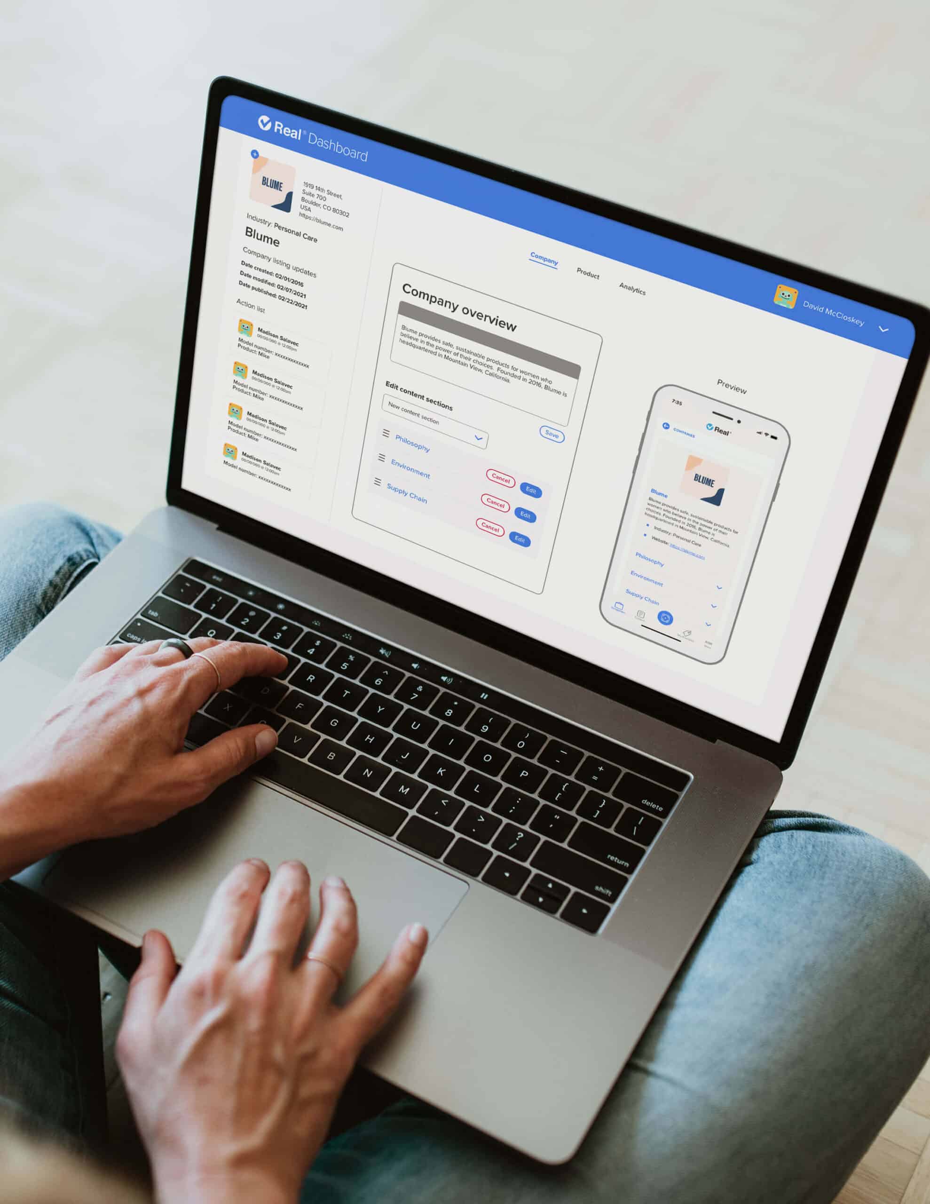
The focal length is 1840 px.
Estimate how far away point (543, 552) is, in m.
0.867
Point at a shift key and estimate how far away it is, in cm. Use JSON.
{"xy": [579, 872], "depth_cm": 81.9}
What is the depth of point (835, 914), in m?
0.825
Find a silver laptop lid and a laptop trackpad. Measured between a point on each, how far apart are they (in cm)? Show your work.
Silver laptop lid: at (535, 411), depth ≈ 83.9 cm
Laptop trackpad: at (231, 837), depth ≈ 82.4 cm
Offset across the image ≈ 23.6 cm
Depth offset = 83.9 - 82.4 = 1.5 cm
Straight-line distance = √(offset across the image² + depth offset²) = √(23.6² + 1.5²) = 23.6 cm
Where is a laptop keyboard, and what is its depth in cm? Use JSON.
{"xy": [429, 753], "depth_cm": 85.8}
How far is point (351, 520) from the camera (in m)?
0.908
